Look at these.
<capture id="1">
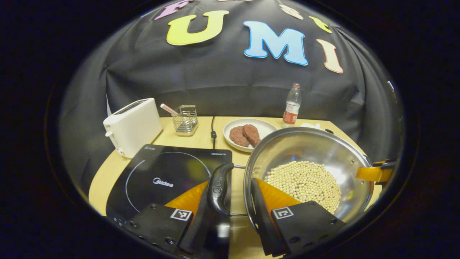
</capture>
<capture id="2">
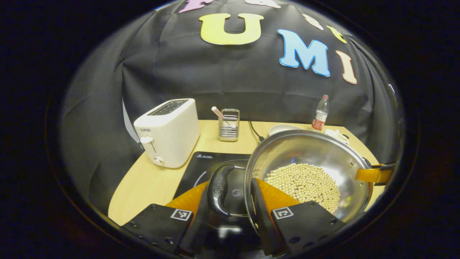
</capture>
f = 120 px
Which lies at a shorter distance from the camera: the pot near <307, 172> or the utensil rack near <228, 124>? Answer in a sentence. Weighing the pot near <307, 172> against the utensil rack near <228, 124> for camera distance, the nearer is the pot.
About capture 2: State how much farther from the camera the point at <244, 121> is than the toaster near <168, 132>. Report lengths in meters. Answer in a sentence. Measured from the camera, the point at <244, 121> sits behind the toaster near <168, 132> by 0.359 metres.
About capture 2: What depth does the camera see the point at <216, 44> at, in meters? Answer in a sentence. From the lens, the point at <216, 44> is about 0.401 metres away.
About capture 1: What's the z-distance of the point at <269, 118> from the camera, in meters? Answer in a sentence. The distance from the camera to the point at <269, 118> is 0.578 metres.
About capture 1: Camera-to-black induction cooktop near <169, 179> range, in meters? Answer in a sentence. In camera coordinates, the black induction cooktop near <169, 179> has a depth of 0.200 metres.
